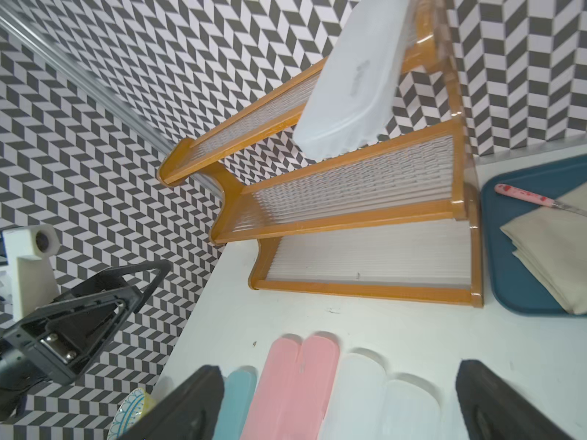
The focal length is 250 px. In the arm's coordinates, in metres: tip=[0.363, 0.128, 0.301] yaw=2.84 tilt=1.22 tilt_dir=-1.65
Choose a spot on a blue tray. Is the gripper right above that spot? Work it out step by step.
Blue tray: pixel (494, 235)
Where the gripper would land: (449, 423)
Gap right in the picture: about 0.128 m
Gap up in the picture: about 0.206 m
Picture right, in the arm's axes = (cos(yaw), sin(yaw)) = (cos(2.84), sin(2.84)) = (-0.955, 0.297)
Picture up, in the arm's axes = (-sin(yaw), cos(yaw)) = (-0.297, -0.955)
Move = gap right * picture right + gap up * picture up = 0.128 * (-0.955, 0.297) + 0.206 * (-0.297, -0.955) = (-0.183, -0.159) m
Goal = tip + move = (0.363, 0.128) + (-0.183, -0.159) = (0.180, -0.031) m
Distance to move = sqrt((-0.183)^2 + (-0.159)^2) = 0.242 m
Lined up (within 0.02 m)? 0.242 >= 0.02, so no
